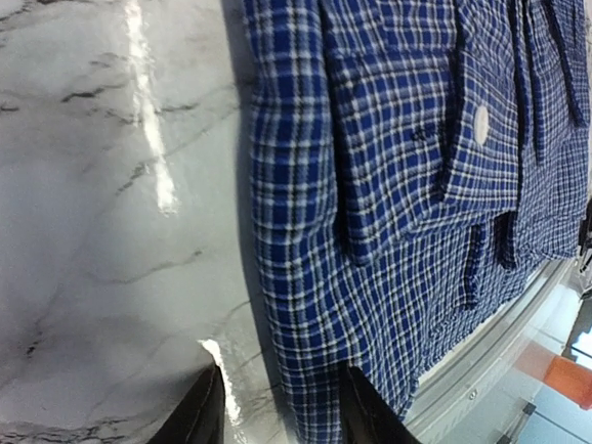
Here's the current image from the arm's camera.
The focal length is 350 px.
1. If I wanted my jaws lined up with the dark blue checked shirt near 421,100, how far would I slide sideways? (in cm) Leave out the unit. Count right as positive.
3.9
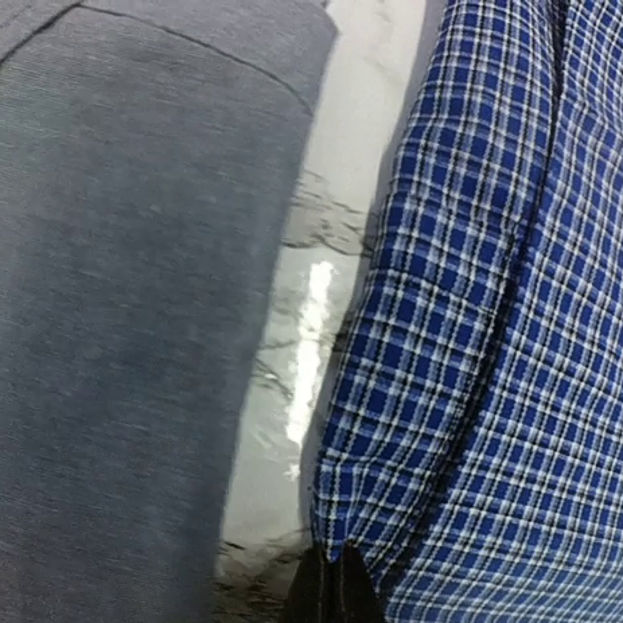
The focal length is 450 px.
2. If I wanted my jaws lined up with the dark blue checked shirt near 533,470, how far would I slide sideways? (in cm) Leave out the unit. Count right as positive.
5.2
